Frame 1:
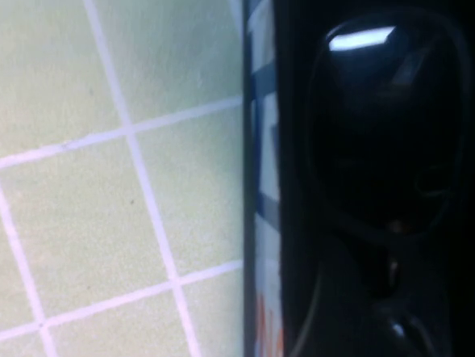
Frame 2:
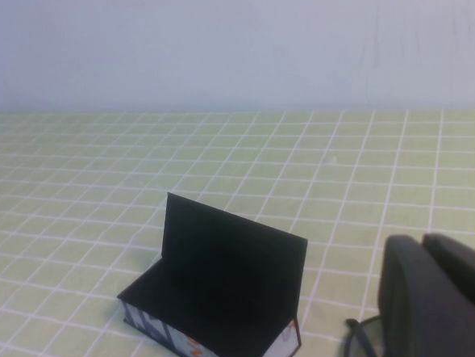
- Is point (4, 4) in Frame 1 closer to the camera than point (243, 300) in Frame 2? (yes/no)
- yes
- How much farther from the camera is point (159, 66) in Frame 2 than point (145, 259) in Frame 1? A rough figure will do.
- 721 millimetres
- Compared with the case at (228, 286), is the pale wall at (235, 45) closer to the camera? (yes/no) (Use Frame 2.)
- no
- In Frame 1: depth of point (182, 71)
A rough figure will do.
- 144 millimetres
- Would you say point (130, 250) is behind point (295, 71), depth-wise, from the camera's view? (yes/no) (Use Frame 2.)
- no
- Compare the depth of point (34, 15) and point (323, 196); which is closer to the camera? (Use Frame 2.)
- point (323, 196)
